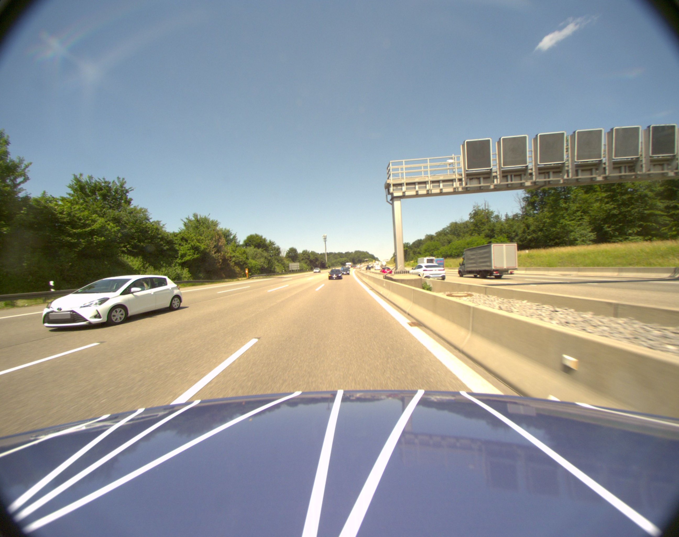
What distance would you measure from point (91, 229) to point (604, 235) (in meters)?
89.1

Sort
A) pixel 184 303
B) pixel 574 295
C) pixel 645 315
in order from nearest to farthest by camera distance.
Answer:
1. pixel 645 315
2. pixel 184 303
3. pixel 574 295

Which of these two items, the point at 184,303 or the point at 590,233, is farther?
the point at 590,233

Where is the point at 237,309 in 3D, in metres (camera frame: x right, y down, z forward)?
(-4.52, 1.66, 10.47)

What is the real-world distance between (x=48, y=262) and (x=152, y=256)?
11826 mm

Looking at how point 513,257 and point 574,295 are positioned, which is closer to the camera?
point 574,295

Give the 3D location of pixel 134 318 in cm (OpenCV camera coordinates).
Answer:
(-682, 157, 789)

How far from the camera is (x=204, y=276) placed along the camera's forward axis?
127 feet

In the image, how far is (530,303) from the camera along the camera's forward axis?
219 inches

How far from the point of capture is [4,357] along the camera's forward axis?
16.5 feet

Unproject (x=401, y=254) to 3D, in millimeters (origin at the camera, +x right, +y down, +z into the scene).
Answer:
(3437, -910, 13469)

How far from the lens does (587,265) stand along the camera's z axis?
27145 mm

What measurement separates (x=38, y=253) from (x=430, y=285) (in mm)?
33151

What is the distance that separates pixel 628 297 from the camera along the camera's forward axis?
10.0m

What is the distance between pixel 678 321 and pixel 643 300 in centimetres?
439

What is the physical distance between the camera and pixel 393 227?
13860 millimetres

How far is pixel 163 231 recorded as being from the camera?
3422 centimetres

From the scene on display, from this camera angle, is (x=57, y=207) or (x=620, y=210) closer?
(x=57, y=207)

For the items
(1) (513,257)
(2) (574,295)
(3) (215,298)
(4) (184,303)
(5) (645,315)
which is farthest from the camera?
(1) (513,257)

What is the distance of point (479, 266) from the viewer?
24037 mm

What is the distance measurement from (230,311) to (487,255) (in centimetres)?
2294

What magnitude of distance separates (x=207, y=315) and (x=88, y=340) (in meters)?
3.37

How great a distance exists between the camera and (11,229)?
1646cm
